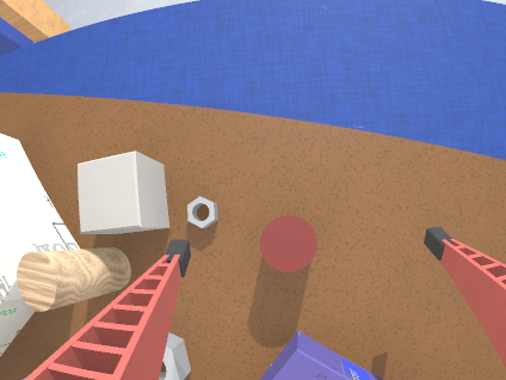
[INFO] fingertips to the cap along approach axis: 2 cm
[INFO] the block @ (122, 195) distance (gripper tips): 10 cm
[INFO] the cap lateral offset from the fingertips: left: 1 cm
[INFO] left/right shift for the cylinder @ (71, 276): left: 11 cm
